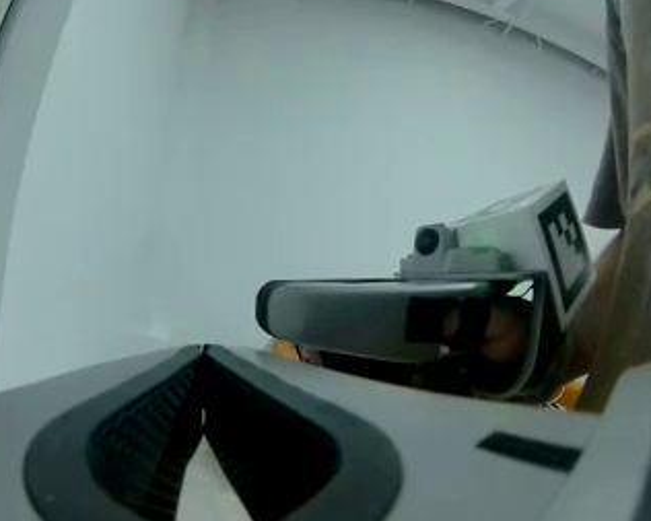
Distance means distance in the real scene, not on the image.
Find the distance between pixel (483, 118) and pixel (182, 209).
Approx. 1.94 m
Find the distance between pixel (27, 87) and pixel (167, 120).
Approx. 1.04 m
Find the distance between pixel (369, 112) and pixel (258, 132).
Approx. 0.66 m
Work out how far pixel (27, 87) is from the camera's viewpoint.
Approx. 0.43 m
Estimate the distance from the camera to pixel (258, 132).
Approx. 1.56 m
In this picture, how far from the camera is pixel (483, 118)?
Approx. 1.94 m
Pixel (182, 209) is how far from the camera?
Approx. 1.49 m
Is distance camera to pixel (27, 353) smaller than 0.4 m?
No
